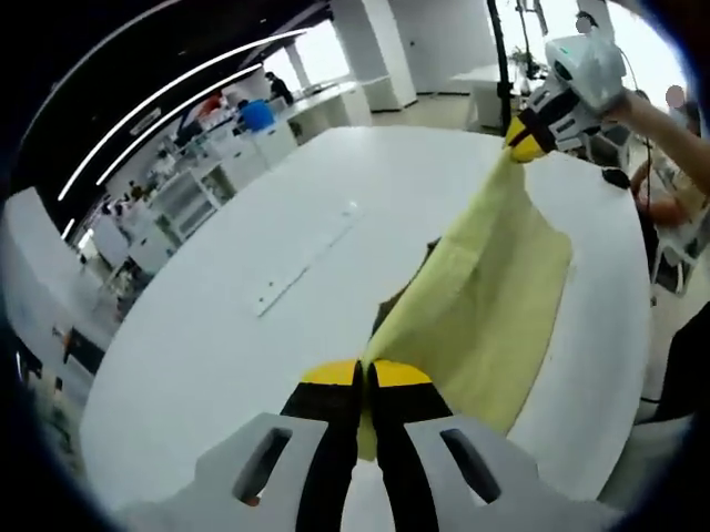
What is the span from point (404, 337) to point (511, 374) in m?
0.17

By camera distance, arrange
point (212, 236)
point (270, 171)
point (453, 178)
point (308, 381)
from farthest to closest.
point (270, 171) → point (212, 236) → point (453, 178) → point (308, 381)

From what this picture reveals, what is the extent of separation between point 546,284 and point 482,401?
0.567 feet

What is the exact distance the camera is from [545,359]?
0.19 m

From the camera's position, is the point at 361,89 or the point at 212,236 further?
the point at 361,89

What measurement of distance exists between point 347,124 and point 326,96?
47.4 centimetres

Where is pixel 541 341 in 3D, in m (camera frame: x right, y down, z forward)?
(0.203, 0.092, 0.203)

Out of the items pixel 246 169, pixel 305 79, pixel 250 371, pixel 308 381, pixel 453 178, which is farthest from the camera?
pixel 305 79

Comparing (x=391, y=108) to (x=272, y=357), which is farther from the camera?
(x=391, y=108)

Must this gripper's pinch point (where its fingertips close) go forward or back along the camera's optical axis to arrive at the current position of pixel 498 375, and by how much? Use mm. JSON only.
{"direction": "forward", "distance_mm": 76}

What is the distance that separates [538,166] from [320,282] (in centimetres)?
53.8

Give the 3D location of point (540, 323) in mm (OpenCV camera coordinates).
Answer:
(210, 73, 217)

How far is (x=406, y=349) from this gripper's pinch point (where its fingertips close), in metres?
0.03

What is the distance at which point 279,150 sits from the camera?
2.02 m

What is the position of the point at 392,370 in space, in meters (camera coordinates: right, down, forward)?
(0.012, 0.049, 0.099)

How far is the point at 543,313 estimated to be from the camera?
0.22 meters

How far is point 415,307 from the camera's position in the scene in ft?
0.46

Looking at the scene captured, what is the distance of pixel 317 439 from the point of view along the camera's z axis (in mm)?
51

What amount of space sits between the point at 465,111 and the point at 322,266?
3547mm

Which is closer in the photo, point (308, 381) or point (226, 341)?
point (308, 381)

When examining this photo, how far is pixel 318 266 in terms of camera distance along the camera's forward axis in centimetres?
39.4

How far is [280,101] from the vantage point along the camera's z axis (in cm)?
263.7

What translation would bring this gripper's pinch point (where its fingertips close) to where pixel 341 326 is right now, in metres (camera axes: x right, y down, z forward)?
(-0.029, 0.036, 0.183)

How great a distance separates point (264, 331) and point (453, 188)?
1.404 ft

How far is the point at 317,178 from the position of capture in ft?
2.03

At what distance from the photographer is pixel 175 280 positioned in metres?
0.54

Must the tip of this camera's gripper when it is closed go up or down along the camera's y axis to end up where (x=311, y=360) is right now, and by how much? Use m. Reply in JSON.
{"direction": "down", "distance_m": 0.079}
